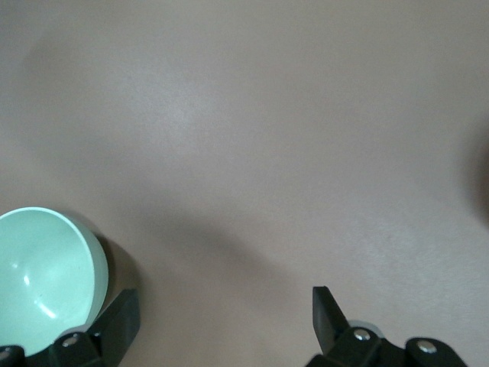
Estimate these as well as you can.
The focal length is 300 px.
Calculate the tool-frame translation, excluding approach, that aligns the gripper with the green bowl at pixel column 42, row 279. 0.198 m to the left and 0.053 m down
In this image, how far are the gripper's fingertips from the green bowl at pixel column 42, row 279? 0.245 m
